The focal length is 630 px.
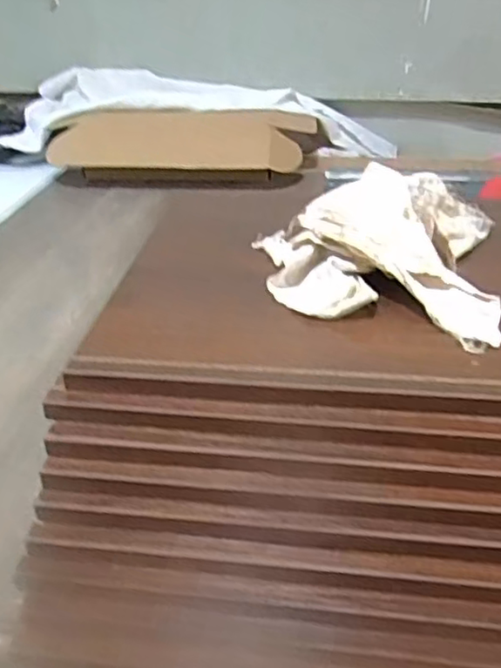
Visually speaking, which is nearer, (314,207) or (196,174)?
(314,207)

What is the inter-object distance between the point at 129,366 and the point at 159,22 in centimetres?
149.8

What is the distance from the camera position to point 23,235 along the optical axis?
101.3 centimetres

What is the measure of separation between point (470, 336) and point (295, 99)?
39.99 inches

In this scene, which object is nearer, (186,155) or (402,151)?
(186,155)

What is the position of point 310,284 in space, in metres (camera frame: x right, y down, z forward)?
(0.048, -0.040, 0.498)

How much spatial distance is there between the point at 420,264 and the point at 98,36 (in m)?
1.507

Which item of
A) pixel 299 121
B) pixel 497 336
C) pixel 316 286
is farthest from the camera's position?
pixel 299 121

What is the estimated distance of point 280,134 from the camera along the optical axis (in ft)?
3.805

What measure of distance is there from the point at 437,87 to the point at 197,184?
55.0 cm

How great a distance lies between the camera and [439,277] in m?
0.477

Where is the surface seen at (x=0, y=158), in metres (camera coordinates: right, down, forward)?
(-0.534, -0.376, 1.330)

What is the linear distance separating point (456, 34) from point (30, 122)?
0.893 m

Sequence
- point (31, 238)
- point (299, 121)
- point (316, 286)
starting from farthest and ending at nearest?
1. point (299, 121)
2. point (31, 238)
3. point (316, 286)

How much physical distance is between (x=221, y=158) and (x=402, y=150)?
1.459 feet

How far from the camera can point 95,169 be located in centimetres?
117.2

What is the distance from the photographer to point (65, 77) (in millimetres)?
1356

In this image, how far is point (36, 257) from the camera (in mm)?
948

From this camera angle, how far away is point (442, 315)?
44.9cm

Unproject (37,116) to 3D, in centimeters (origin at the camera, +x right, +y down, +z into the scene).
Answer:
(-45.3, -46.6, 132.5)

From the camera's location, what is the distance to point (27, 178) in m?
1.334

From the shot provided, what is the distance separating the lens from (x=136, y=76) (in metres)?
1.340

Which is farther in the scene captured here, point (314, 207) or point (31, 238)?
point (31, 238)
